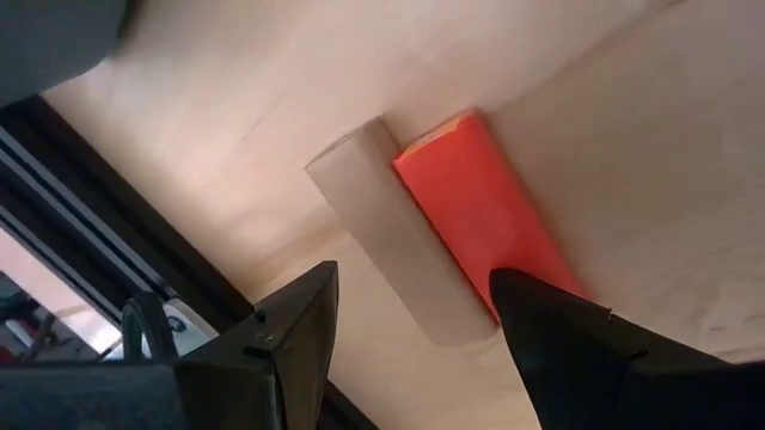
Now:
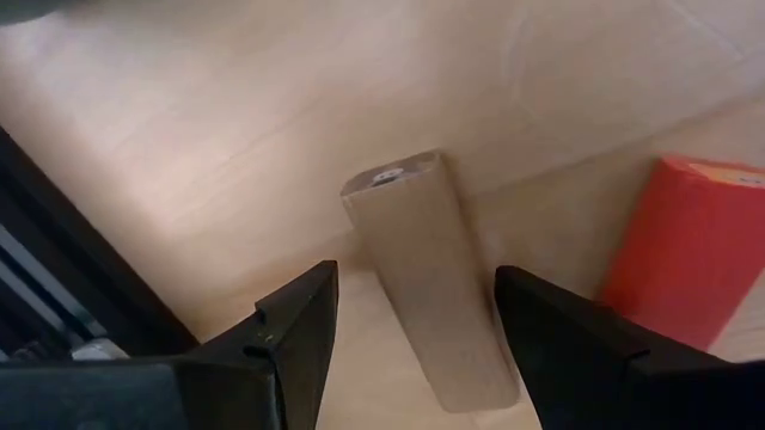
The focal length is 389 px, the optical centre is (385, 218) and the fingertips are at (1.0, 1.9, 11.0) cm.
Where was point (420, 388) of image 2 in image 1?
[410, 325]
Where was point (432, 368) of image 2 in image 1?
[416, 309]
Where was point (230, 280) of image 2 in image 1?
[261, 247]
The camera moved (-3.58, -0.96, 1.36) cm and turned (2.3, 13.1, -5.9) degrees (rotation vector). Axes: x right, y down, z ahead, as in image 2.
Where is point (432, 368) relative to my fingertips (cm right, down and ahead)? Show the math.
In image 1: (416, 309)
Lens distortion: small
Corrected for the turn = (416, 309) rotated by (-2.3, -13.1, 5.9) degrees = (316, 325)
Shift in x = 316 - 432 = -116 px
Pixels from centre = 316 - 385 = -69 px
Depth = (focal length × move right - pixels from centre × move ahead) / shift = (389 × (-3.58) - (-69) × 1.36) / (-116) = (-1392.62 - (-93.84)) / (-116) = -1298.78 / (-116) = 11.2 cm
Right of the camera = (x - centre x) × depth / focal length = (432 - 385) × 11.2 / 389 = 1.4 cm
Down from the camera = (y - centre y) × depth / focal length = (368 - 218) × 11.2 / 389 = 4.3 cm
From the fingertips = (right, down, depth) - fingertips = (1.4, 4.3, 11.2) - (1.0, 1.9, 11.0) = (0.4, 2.4, 0.2) cm
Between the fingers? no
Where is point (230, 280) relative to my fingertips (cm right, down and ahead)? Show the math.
In image 1: (261, 247)
Lens distortion: small
Corrected for the turn = (261, 247) rotated by (-2.3, -13.1, 5.9) degrees = (149, 248)
Shift in x = 149 - 230 = -81 px
Pixels from centre = 149 - 385 = -236 px
Depth = (focal length × move right - pixels from centre × move ahead) / shift = (389 × (-3.58) - (-236) × 1.36) / (-81) = (-1392.62 - (-320.96)) / (-81) = -1071.66 / (-81) = 13.2 cm
Right of the camera = (x - centre x) × depth / focal length = (230 - 385) × 13.2 / 389 = -5.3 cm
Down from the camera = (y - centre y) × depth / focal length = (280 - 218) × 13.2 / 389 = 2.1 cm
From the fingertips = (right, down, depth) - fingertips = (-5.3, 2.1, 13.2) - (1.0, 1.9, 11.0) = (-6.3, 0.2, 2.2) cm
Between the fingers? no
